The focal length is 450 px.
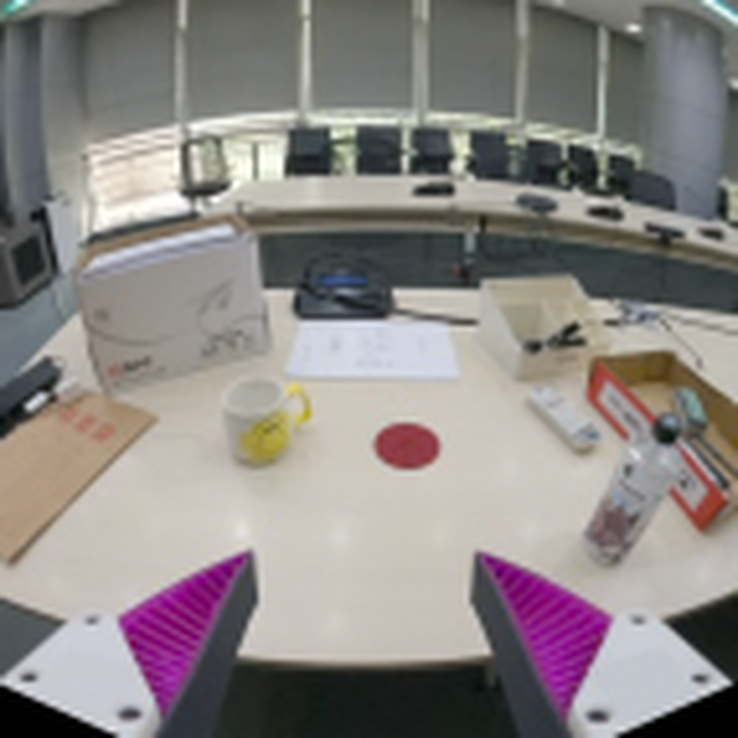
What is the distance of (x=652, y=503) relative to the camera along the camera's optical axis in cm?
36.8

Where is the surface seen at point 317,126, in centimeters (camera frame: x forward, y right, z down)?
(464.3, -59.1, -280.4)

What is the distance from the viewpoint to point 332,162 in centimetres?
453.0

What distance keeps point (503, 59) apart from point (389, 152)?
6.735 feet

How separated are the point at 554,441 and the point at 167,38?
5545mm

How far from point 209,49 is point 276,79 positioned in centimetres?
91.7

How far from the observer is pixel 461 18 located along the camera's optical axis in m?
4.04

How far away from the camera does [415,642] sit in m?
0.37

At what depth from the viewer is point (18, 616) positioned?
1.02 metres

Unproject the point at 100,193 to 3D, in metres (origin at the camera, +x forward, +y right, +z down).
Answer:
(4.489, -3.268, -2.188)

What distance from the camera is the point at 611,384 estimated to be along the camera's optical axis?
636 millimetres

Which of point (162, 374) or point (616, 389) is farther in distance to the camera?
point (162, 374)

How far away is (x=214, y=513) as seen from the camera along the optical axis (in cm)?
49.8

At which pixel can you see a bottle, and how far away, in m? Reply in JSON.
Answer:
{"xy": [627, 492], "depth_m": 0.380}

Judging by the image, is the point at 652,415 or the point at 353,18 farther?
the point at 353,18

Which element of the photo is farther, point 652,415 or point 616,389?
point 616,389

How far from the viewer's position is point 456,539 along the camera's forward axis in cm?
47.5

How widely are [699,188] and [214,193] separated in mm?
5015
